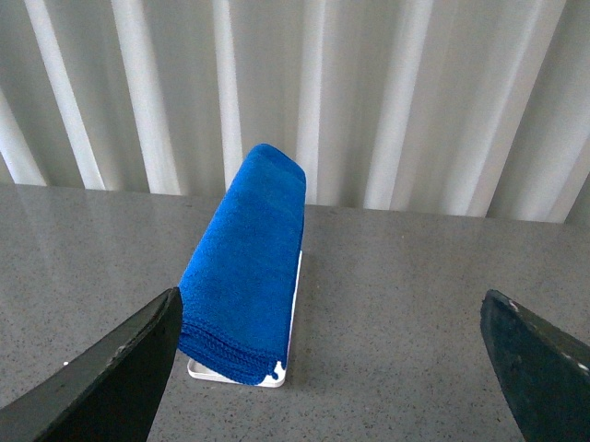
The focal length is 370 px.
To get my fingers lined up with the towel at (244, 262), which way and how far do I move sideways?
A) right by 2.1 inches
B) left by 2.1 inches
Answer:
B) left by 2.1 inches
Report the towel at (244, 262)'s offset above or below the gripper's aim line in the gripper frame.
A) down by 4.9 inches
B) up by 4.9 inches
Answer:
A) down by 4.9 inches
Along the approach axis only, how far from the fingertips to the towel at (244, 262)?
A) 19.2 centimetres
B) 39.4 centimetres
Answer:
A) 19.2 centimetres
